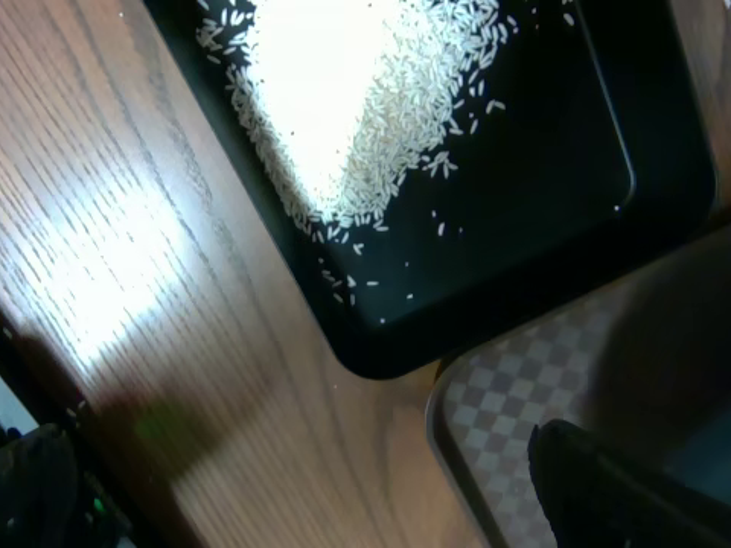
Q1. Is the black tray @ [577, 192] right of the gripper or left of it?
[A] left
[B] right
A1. [B] right

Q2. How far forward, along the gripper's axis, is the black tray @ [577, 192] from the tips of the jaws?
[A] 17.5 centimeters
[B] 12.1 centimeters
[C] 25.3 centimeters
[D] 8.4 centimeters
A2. [A] 17.5 centimeters

